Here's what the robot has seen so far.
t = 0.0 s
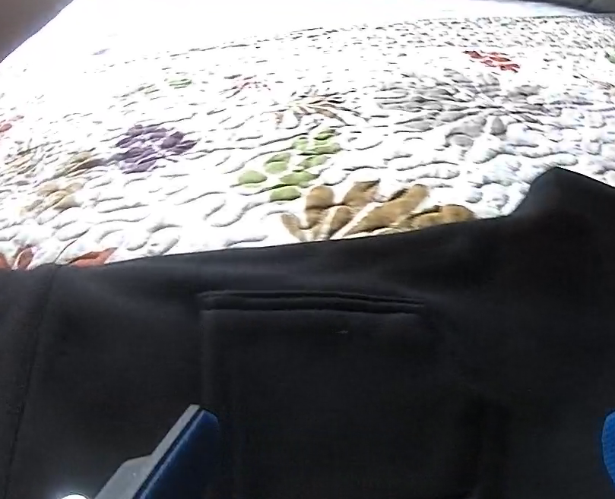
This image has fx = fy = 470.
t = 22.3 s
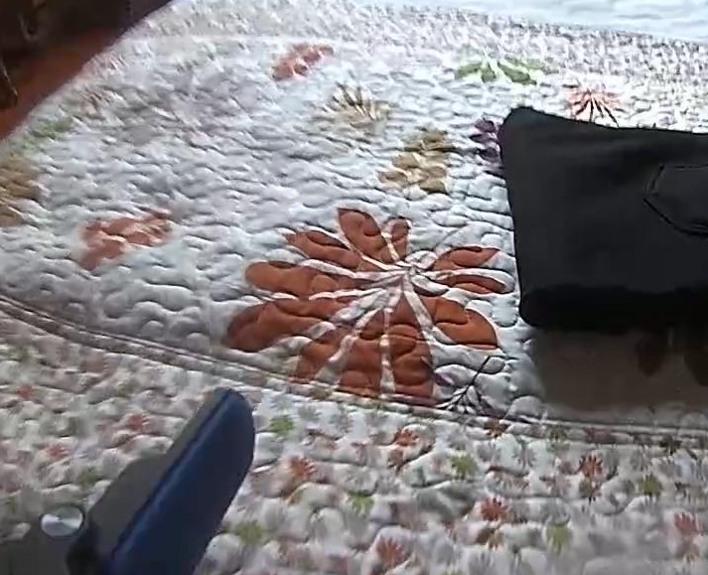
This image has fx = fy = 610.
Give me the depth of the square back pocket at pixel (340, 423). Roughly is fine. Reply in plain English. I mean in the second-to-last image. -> 145 millimetres or so.
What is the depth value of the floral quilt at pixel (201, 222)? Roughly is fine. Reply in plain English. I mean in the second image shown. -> It's 469 millimetres away.
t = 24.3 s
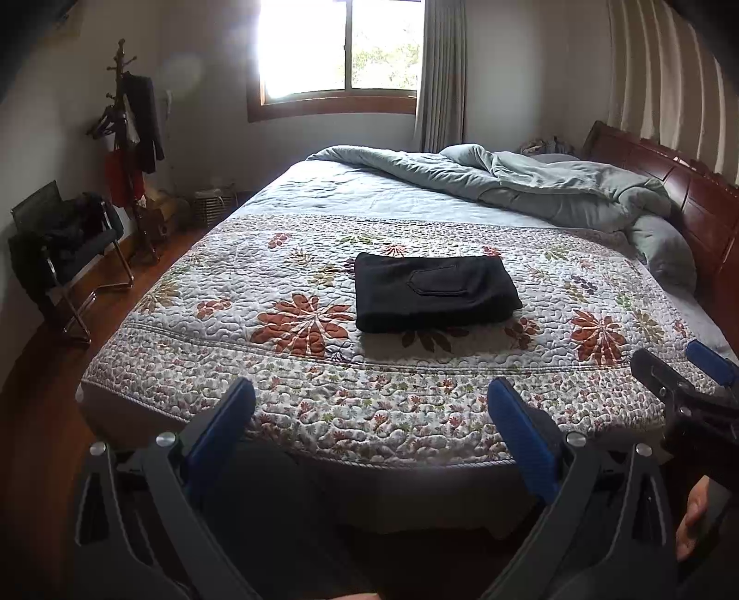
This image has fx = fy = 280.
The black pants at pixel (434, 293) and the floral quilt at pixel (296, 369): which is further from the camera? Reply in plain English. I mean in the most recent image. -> The black pants is deeper.
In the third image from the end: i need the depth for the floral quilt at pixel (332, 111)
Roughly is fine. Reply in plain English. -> The depth is 387 millimetres.
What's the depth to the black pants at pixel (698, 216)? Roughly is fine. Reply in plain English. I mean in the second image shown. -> Around 384 millimetres.
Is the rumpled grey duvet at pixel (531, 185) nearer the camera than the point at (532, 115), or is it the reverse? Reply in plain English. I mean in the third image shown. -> It looks like the rumpled grey duvet at pixel (531, 185) is nearer.
